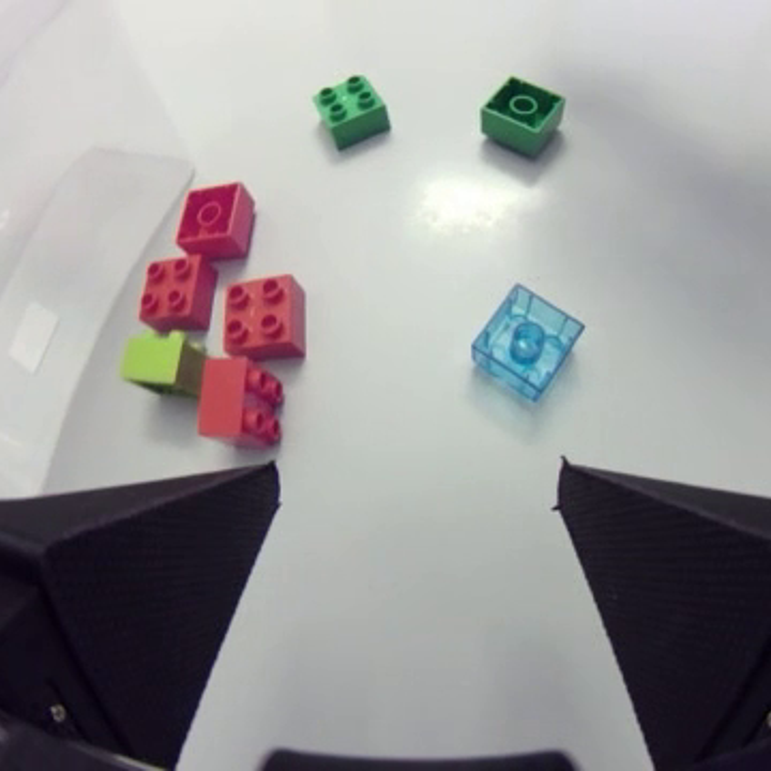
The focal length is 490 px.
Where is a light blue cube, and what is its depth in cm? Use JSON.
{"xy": [530, 335], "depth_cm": 17.9}
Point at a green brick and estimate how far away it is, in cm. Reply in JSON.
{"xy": [519, 116], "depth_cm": 21.5}
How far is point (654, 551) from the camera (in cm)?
6.7
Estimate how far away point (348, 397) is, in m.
0.201
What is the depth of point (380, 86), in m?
0.256
